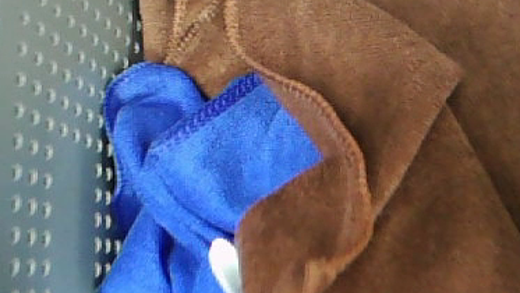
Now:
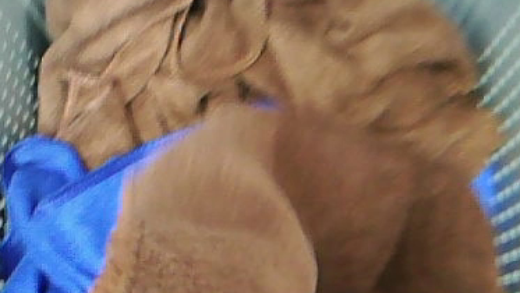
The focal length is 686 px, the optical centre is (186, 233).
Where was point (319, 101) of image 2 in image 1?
out of view
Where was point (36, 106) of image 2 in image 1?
[140, 27]
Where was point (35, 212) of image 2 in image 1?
[147, 157]
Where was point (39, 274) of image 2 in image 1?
[160, 232]
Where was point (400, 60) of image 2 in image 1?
out of view
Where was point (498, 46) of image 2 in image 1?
out of view
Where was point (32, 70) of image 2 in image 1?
out of view
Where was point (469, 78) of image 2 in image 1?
out of view
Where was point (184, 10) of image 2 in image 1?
out of view
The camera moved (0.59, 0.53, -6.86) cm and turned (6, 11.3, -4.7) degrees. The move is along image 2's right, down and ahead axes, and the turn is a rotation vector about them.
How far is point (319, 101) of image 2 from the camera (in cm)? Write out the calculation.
Same point in image 1: out of view, so can't triangulate
Estimated depth ≈ 34.2 cm
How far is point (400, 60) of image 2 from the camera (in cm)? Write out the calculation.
Same point in image 1: out of view, so can't triangulate
Estimated depth ≈ 33.2 cm
